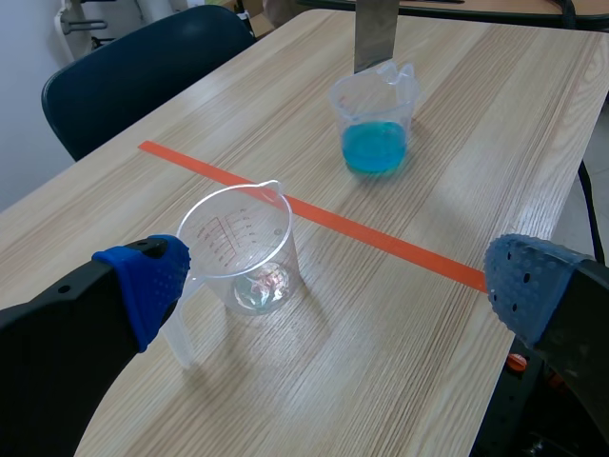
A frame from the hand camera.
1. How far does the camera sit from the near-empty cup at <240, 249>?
Relative to the camera, the near-empty cup at <240, 249> sits at a depth of 36.3cm.
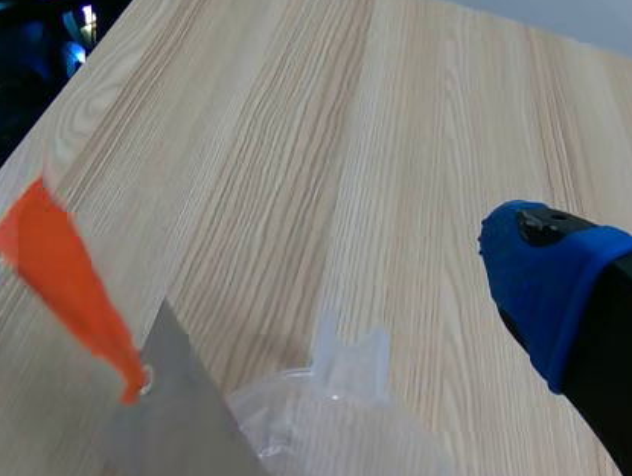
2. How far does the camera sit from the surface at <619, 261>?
Relative to the camera, the surface at <619, 261> sits at a depth of 8.3cm.
